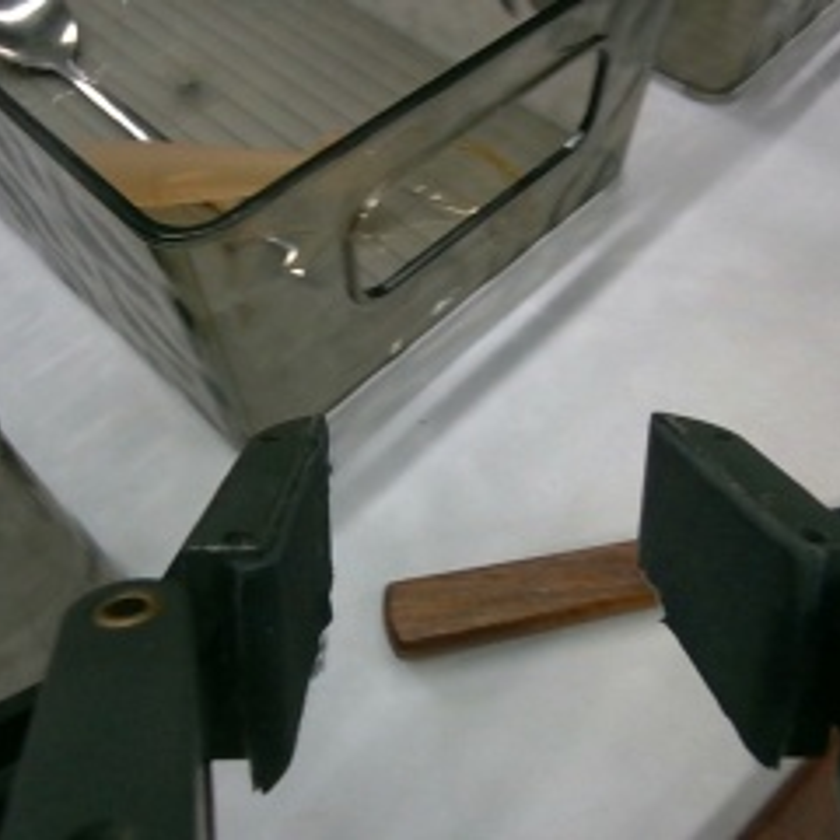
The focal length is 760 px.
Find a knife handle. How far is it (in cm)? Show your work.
Pixel: (456, 610)
Endpoints: (512, 561), (524, 630)
Size in pixels = √((524 − 512)² + (630 − 561)²) = 70 px
Real size ≈ 1.4 cm
Depth = focal length × real size / size in pixels = 760 × 1.4 / 70 = 15.2 cm
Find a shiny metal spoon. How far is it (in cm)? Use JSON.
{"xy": [22, 43], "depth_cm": 25.2}
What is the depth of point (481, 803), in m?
0.147
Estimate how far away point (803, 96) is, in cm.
25.9
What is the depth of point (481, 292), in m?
0.213
